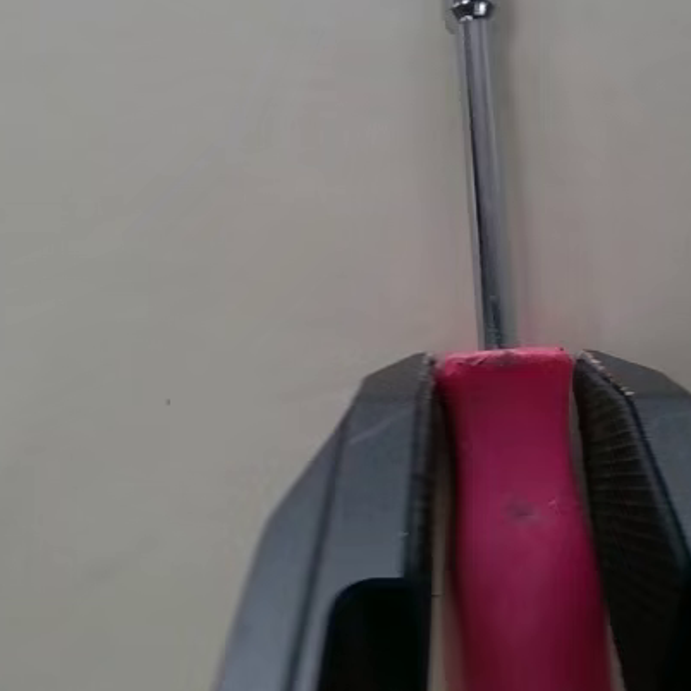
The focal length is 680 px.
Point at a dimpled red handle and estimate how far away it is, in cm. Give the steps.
Location: (532, 614)
Edge pixels: (454, 549), (588, 540)
Size in the image = sqrt((588 - 454)^2 + (549 - 540)^2) = 134 px
Physical size: about 1.7 cm
Distance = focal length * physical size / size in the image = 680 * 1.7 / 134 = 8.6 cm
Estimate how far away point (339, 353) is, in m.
0.101
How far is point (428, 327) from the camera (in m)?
0.103
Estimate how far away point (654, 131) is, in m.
0.108
